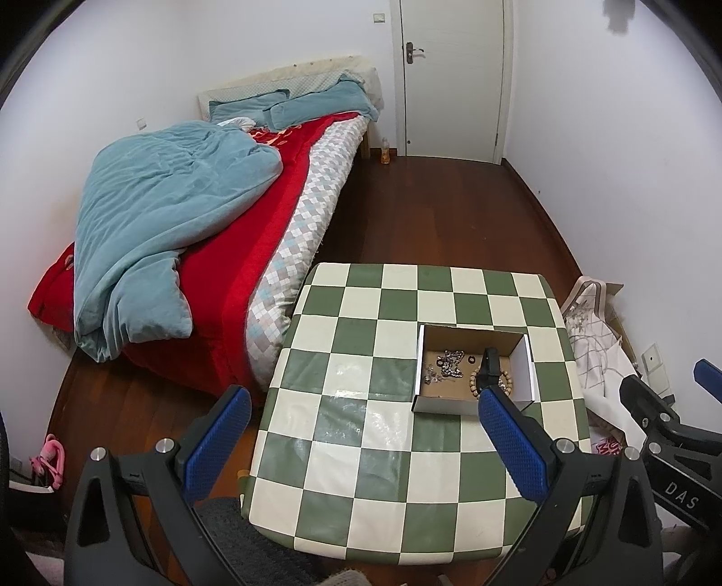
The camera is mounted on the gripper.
farther from camera: point (441, 462) than point (241, 172)? (yes/no)
No

Is point (500, 258) out past 20 inches from the camera? (yes/no)
Yes

For point (131, 346) and point (348, 441), which is farther from the camera?
Point (131, 346)

Determine the distance from point (131, 346) to point (241, 172). Round it. Spell it out.
Twenty-six inches

At what distance from the camera does point (156, 185) appear? Round it. Spell it out.
Twenty-six inches

What is the depth value of point (441, 271)? Round it. Spell it out.
Twenty-four inches

